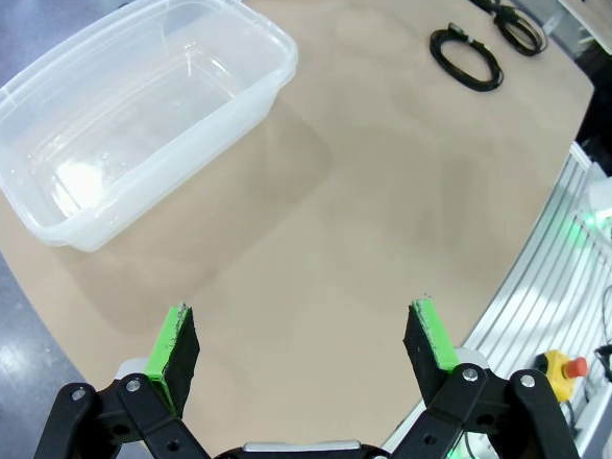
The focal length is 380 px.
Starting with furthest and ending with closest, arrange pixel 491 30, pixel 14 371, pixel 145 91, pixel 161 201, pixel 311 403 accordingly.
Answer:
pixel 14 371 > pixel 491 30 > pixel 145 91 > pixel 161 201 > pixel 311 403

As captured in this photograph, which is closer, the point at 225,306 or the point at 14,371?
the point at 225,306

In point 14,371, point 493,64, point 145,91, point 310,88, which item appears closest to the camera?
point 145,91

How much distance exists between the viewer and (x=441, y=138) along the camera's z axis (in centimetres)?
53.3

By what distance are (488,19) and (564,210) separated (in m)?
0.482

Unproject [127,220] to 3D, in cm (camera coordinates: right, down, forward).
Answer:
(-19.3, -1.1, 38.0)

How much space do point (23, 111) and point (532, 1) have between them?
2.353 m

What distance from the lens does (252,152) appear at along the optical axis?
1.498 feet

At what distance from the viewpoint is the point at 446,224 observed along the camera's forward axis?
1.588 ft

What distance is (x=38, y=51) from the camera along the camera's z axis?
4.655ft

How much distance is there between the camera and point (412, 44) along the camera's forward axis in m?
0.597

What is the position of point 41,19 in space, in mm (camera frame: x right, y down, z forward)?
(-1451, -1178, 1478)

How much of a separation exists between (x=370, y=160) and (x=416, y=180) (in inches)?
2.73

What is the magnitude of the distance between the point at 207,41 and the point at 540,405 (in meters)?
0.529

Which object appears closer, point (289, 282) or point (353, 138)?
point (289, 282)

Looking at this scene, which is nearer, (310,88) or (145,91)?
(145,91)

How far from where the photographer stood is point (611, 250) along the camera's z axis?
0.736 m

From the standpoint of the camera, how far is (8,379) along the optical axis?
3.208ft

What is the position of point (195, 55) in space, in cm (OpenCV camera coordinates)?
(-15.3, -24.4, 47.6)

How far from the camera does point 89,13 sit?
1547mm

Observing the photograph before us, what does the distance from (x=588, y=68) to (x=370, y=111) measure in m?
1.664

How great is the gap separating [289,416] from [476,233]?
1.133 ft

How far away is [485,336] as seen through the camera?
0.606 meters
